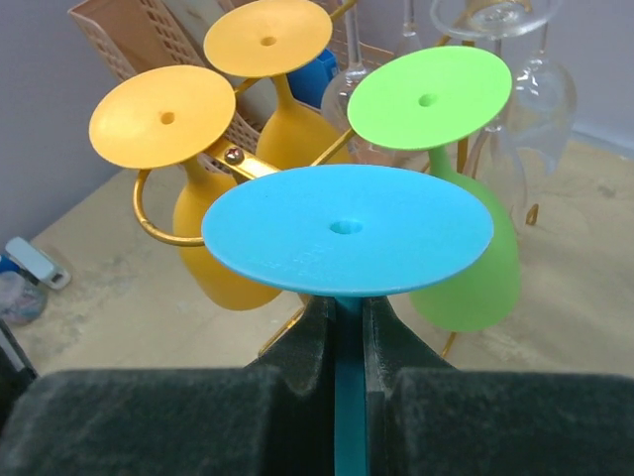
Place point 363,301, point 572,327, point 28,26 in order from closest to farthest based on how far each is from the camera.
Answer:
point 363,301
point 572,327
point 28,26

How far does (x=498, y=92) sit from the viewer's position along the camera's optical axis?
0.590 feet

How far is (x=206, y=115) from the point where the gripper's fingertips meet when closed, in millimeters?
131

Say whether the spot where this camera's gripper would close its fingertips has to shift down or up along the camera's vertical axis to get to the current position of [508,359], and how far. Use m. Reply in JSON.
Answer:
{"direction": "down", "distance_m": 0.110}

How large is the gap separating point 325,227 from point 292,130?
0.665ft

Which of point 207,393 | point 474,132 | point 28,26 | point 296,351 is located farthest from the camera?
point 28,26

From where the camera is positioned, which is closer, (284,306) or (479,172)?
(479,172)

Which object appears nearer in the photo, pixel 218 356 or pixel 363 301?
pixel 363 301

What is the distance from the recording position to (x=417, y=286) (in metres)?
0.091

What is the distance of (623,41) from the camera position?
481 mm

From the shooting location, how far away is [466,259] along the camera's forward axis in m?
0.097

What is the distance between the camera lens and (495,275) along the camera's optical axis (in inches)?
10.19

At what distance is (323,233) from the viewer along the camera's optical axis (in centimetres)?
11.1

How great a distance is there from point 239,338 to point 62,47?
533 millimetres

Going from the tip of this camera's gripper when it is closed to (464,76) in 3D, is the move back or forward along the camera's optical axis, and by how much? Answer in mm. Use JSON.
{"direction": "forward", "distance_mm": 46}

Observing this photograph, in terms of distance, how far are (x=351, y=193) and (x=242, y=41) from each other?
172mm

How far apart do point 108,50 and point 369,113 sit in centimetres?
48.2

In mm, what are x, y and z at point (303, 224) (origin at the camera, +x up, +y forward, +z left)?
(3, 115, 3)

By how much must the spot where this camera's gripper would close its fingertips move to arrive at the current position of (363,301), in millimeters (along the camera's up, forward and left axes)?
(0, -32, -1)

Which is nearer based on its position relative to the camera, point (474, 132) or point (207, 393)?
point (207, 393)

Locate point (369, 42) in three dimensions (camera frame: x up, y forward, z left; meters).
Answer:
(0.342, 0.749, -0.094)

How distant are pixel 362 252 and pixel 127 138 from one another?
0.167 metres

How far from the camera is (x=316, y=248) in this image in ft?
0.345

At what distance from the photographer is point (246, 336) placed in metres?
0.536

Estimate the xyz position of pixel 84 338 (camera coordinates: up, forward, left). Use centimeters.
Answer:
(-13.5, 60.1, 31.0)

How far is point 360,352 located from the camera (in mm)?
85

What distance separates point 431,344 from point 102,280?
483 millimetres
